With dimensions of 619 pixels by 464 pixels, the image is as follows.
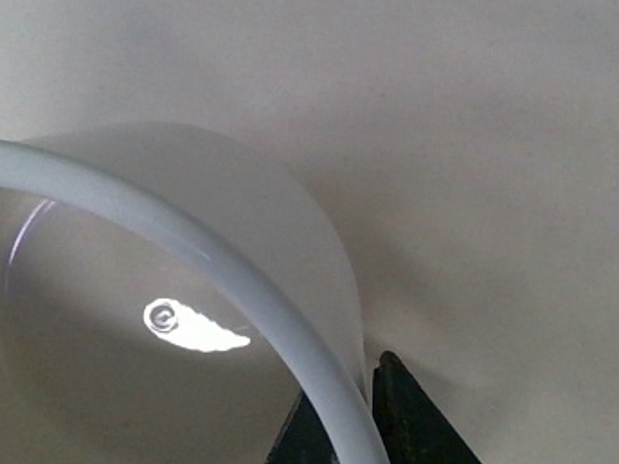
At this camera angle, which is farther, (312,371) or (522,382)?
(522,382)

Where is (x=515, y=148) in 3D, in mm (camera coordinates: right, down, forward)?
(48, -19, 166)

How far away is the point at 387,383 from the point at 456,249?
8.2 centimetres

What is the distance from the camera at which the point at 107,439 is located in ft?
0.533

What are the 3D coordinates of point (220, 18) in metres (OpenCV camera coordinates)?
(-0.022, -0.052, 0.174)

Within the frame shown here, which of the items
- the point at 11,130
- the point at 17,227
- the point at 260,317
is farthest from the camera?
the point at 11,130

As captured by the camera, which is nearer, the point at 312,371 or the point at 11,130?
the point at 312,371

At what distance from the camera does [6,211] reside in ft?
0.500

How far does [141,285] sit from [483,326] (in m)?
0.079

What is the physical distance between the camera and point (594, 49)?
0.165 meters

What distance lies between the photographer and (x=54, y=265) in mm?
161

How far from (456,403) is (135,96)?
106mm

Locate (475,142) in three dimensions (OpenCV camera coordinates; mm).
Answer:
(39, -21, 167)

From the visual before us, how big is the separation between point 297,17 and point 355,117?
28mm

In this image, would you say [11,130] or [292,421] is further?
[11,130]

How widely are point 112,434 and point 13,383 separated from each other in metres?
0.025

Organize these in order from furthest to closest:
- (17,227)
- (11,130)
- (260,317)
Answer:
(11,130) → (17,227) → (260,317)

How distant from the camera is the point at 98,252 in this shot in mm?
161

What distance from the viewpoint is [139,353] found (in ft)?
0.534

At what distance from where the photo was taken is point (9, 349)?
160 mm

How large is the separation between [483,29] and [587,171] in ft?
0.134

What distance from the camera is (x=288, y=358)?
0.071 m

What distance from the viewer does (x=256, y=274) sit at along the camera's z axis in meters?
0.068
